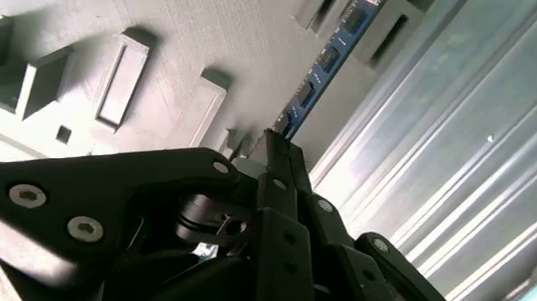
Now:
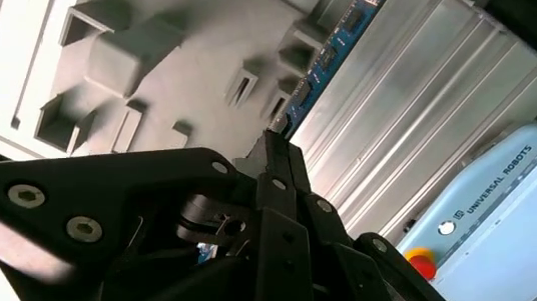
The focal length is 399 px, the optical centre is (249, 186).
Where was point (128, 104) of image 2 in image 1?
[125, 32]
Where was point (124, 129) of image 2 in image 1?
[119, 76]
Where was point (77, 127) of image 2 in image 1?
[32, 67]
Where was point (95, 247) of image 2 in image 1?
on the gripper
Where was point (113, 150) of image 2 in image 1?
[101, 114]
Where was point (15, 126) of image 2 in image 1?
out of view
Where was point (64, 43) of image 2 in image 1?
out of view
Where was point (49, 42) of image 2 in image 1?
out of view
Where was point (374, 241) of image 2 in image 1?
on the gripper
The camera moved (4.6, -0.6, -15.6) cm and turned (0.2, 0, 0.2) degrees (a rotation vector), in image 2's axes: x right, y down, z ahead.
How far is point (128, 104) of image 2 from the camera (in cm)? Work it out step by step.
Same point in image 1: (125, 32)
Lens distortion: small
Corrected for the turn = (125, 32) rotated by (-0.2, 0, -0.2) degrees = (125, 34)
Parallax in y = 34 - 104 = -70 px
Pixels from centre = 34 - 186 = -152 px
Depth = (focal length × move down - pixels from centre × move ahead) / parallax = (399 × (-0.6) - (-152) × (-15.6)) / (-70) = (-239.4 - 2371.2) / (-70) = -2610.6 / (-70) = 37.3 cm
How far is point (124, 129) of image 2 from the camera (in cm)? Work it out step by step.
Same point in image 1: (119, 76)
Lens distortion: small
Corrected for the turn = (119, 76) rotated by (-0.2, 0, -0.2) degrees = (119, 78)
Parallax in y = 78 - 129 = -51 px
Pixels from centre = 78 - 186 = -108 px
Depth = (focal length × move down - pixels from centre × move ahead) / parallax = (399 × (-0.6) - (-108) × (-15.6)) / (-51) = (-239.4 - 1684.8) / (-51) = -1924.2 / (-51) = 37.7 cm
